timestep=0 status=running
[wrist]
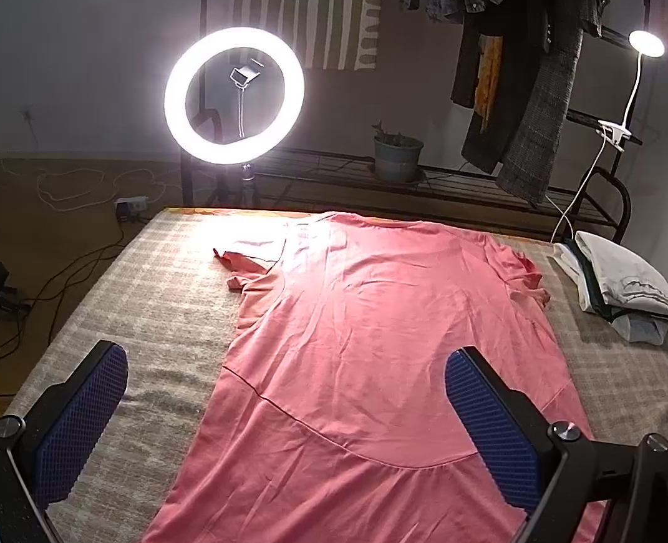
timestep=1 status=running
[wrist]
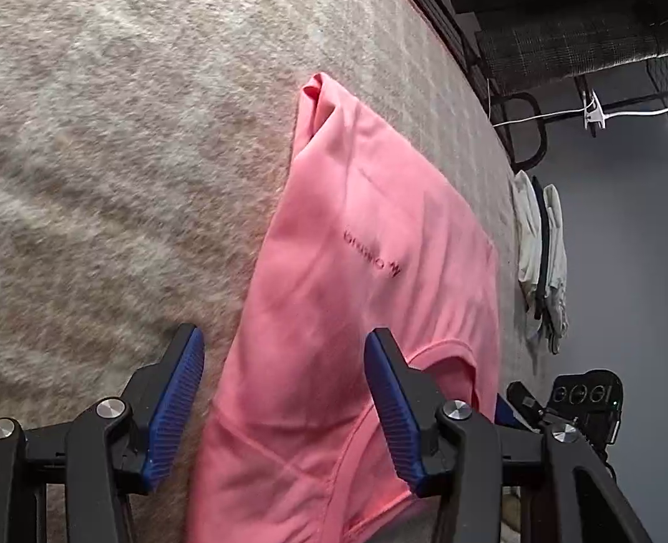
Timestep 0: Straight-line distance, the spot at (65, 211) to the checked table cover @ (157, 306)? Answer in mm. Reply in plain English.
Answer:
A straight line from the spot at (65, 211) to the checked table cover @ (157, 306) would be 1181 mm long.
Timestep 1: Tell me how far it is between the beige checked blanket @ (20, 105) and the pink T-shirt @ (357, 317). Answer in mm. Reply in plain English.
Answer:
The distance separating the beige checked blanket @ (20, 105) and the pink T-shirt @ (357, 317) is roughly 138 mm.
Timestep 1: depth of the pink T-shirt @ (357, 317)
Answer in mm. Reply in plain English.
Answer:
Relative to the camera, the pink T-shirt @ (357, 317) sits at a depth of 151 mm.
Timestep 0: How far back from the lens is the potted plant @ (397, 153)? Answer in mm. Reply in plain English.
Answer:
From the lens, the potted plant @ (397, 153) is about 1117 mm away.
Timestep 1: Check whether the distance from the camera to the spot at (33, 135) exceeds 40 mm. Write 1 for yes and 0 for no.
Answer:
1
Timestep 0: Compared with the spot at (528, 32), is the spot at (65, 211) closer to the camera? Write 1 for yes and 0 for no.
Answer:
0
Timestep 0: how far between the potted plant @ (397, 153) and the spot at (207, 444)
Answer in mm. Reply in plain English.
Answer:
Straight-line distance, the potted plant @ (397, 153) to the spot at (207, 444): 984 mm.
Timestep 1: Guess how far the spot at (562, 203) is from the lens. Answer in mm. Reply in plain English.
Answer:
The camera is separated from the spot at (562, 203) by 1392 mm.
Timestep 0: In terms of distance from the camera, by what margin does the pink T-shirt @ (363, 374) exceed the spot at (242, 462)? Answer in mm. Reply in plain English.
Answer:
The depth gap between the spot at (242, 462) and the farther pink T-shirt @ (363, 374) is 108 mm.
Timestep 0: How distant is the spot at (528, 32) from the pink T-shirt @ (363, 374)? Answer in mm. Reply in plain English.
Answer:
The actual distance between the pink T-shirt @ (363, 374) and the spot at (528, 32) is close to 842 mm.
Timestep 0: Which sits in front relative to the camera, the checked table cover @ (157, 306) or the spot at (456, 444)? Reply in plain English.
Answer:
Checking the checked table cover @ (157, 306) against the spot at (456, 444), the one with less depth is the spot at (456, 444).
